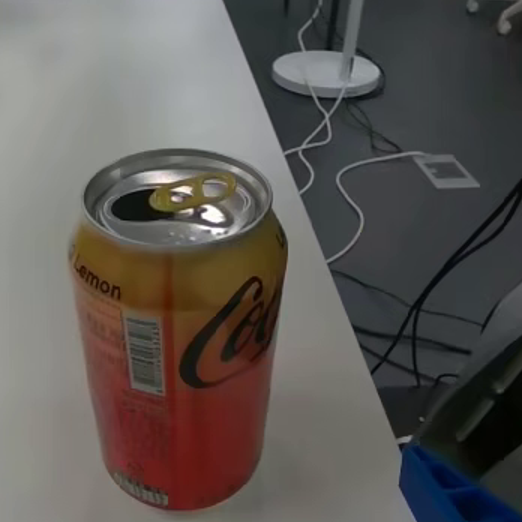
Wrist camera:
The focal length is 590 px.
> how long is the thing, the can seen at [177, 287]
0.127 meters
